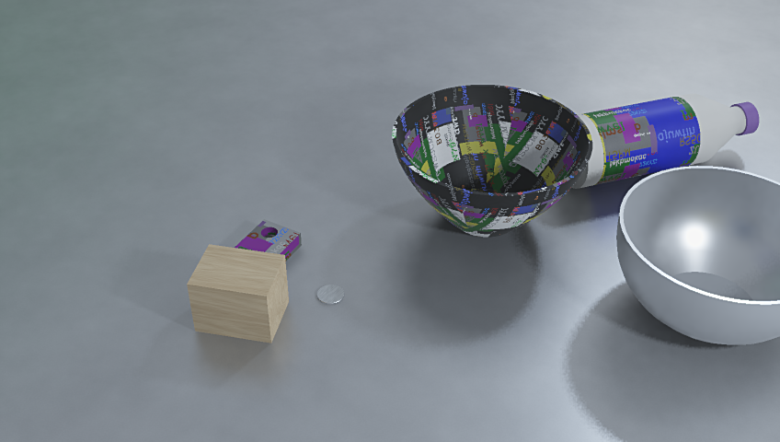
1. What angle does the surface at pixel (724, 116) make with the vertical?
44°
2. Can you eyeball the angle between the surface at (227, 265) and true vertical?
90°
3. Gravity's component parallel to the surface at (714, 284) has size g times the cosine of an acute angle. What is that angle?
90°
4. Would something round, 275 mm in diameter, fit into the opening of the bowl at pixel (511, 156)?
No
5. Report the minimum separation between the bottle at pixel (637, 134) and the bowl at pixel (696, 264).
73 mm
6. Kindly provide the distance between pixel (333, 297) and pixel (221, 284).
97 mm
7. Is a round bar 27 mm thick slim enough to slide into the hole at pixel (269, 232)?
No
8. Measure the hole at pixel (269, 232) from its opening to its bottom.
8 mm
